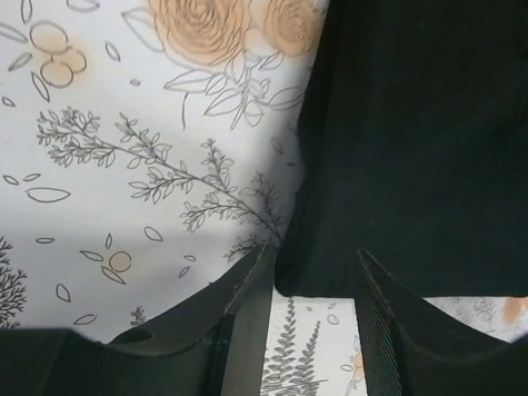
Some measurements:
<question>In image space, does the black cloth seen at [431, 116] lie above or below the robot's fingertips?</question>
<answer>In the photo, the black cloth seen at [431, 116] is above the robot's fingertips.</answer>
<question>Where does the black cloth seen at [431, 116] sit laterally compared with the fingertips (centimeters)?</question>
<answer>Roughly 6.2 cm right.</answer>
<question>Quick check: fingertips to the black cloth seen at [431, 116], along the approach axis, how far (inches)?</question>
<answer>Approximately 3.8 in.</answer>
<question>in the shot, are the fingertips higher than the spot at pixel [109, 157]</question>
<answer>No.</answer>
